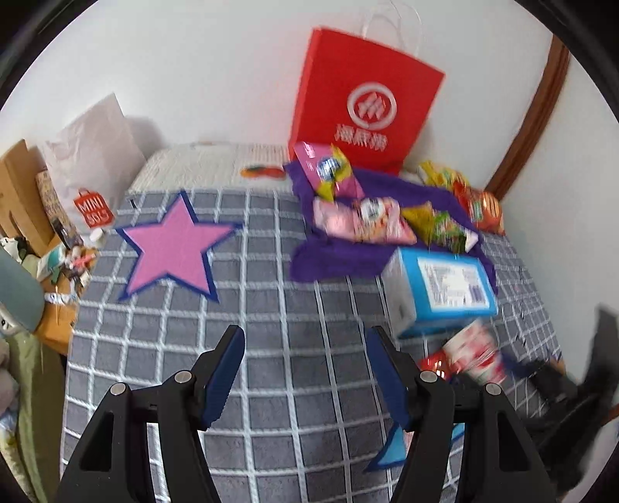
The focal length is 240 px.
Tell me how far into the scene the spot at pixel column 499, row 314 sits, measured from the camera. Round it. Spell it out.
Twelve inches
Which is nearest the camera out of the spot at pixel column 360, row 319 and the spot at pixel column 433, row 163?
The spot at pixel column 360, row 319
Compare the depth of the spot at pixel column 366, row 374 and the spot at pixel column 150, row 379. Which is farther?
The spot at pixel column 366, row 374
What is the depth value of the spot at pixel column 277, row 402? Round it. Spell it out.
Eight inches
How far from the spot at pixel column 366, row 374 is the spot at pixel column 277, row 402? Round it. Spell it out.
Four inches
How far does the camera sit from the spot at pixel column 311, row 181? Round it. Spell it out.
Thirteen inches
